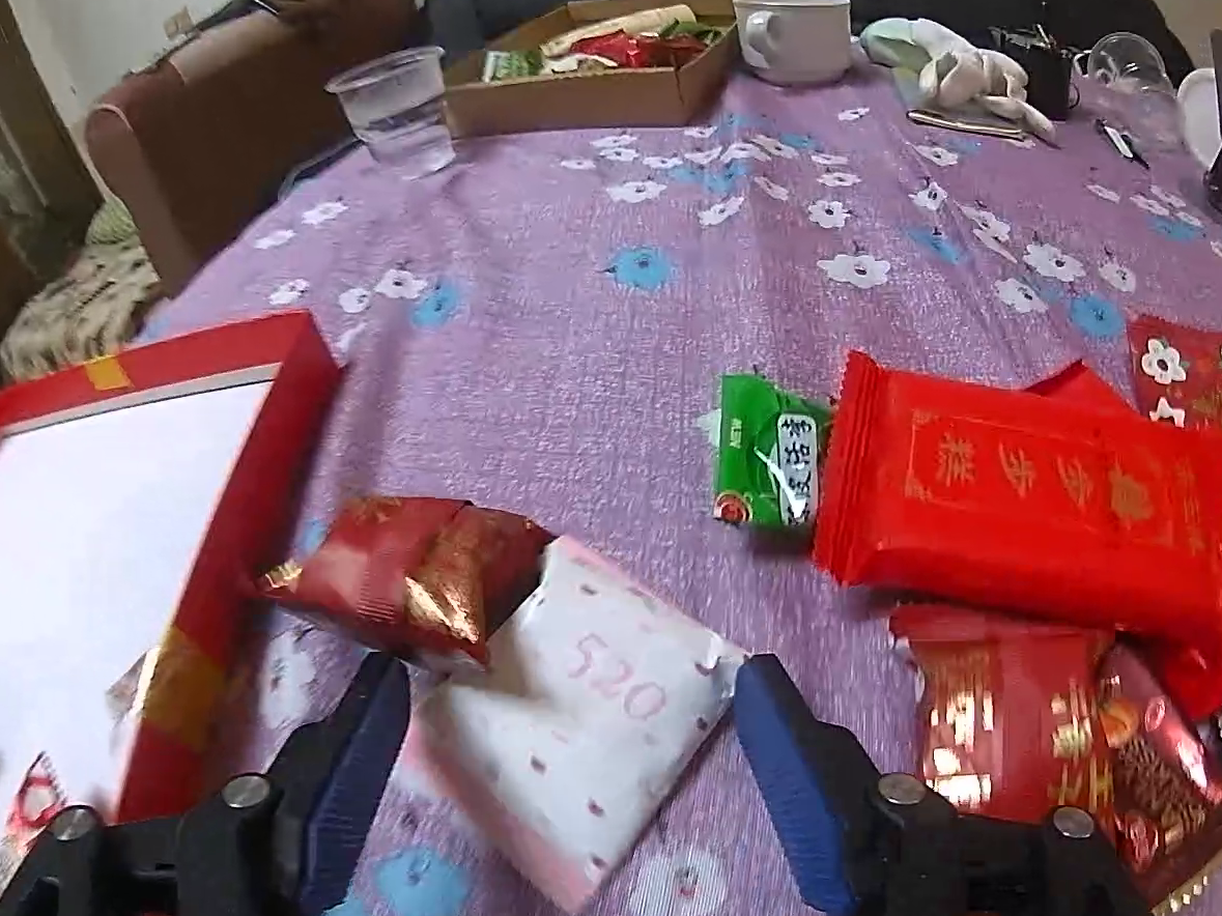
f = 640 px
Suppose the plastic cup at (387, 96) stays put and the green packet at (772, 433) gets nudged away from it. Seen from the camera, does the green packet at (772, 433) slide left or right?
right
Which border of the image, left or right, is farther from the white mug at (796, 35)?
left
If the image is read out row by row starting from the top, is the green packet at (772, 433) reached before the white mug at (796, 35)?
no
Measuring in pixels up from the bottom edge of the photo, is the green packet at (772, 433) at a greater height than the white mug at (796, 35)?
no
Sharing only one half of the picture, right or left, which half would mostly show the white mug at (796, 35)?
right
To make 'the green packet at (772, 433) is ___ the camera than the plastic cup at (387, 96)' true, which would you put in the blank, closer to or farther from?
closer to
